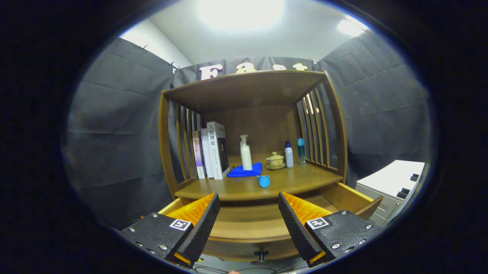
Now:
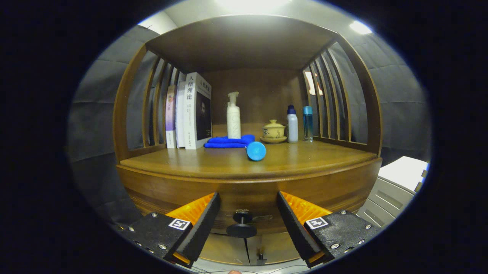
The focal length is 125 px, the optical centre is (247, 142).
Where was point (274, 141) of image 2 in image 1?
[276, 168]
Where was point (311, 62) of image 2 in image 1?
[303, 97]
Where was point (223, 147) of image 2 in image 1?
[241, 176]
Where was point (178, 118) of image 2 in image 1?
[206, 158]
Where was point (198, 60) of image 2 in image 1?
[210, 105]
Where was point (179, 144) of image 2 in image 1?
[208, 176]
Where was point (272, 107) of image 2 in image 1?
[273, 139]
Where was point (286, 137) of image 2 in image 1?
[285, 164]
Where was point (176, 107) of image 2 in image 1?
[203, 149]
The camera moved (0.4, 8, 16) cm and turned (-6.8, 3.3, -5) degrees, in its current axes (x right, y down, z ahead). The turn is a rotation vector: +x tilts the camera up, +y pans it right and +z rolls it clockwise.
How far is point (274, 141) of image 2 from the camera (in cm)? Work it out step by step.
In image 1: (276, 168)
Lens distortion: too large to triangulate
Depth ~ 37.6 cm
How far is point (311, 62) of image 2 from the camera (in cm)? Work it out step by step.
In image 1: (303, 97)
Lens distortion: too large to triangulate
Depth ~ 33.6 cm
